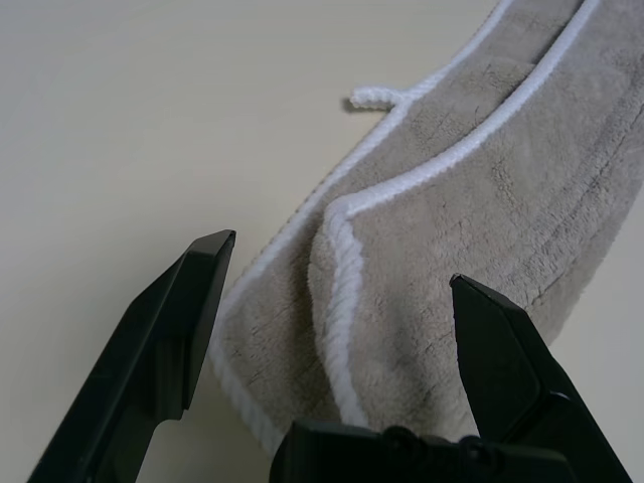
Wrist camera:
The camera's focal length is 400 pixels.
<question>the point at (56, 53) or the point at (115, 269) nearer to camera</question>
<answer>the point at (115, 269)</answer>
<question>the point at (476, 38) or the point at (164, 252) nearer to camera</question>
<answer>the point at (164, 252)</answer>
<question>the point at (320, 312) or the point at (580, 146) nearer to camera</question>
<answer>the point at (320, 312)</answer>
